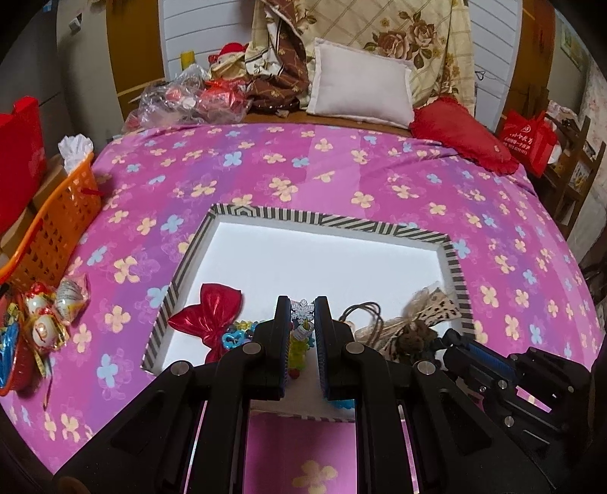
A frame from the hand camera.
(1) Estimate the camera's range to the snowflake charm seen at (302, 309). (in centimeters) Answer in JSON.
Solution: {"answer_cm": 13.7}
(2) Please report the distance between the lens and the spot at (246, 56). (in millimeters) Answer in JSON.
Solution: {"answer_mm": 641}
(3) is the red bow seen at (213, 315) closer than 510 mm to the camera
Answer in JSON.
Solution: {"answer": true}
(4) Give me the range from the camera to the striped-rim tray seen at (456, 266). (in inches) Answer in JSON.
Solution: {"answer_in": 9.8}
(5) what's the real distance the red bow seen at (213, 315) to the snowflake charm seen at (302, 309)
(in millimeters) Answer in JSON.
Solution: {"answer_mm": 121}
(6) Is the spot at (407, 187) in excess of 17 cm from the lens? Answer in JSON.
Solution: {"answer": true}
